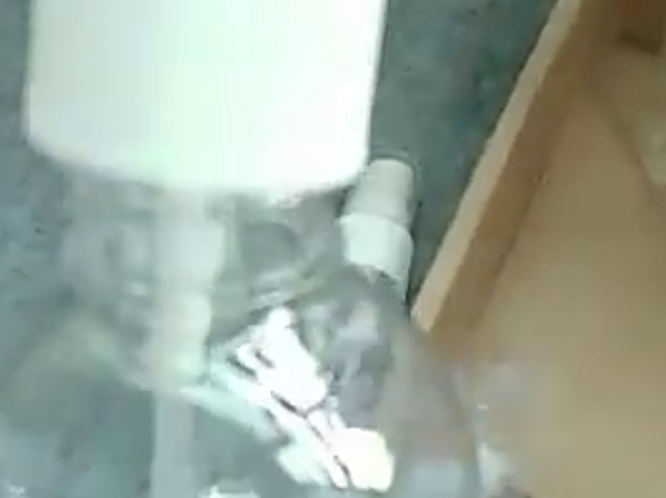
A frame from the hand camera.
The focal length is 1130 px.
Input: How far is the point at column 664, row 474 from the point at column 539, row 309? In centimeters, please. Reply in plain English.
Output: The Euclidean distance from the point at column 664, row 474 to the point at column 539, row 309 measures 4.9 centimeters.
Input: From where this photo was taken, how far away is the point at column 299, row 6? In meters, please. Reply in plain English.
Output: The range from the camera to the point at column 299, row 6 is 0.085 meters.
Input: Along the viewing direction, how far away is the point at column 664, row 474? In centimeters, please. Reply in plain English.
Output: The point at column 664, row 474 has a depth from the camera of 25.5 centimeters.
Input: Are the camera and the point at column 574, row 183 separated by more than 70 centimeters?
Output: nope
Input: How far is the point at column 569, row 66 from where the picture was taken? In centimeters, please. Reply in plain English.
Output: The z-distance from the camera to the point at column 569, row 66 is 28.7 centimeters.
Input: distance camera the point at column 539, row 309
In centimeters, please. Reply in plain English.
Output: The range from the camera to the point at column 539, row 309 is 27.9 centimeters.
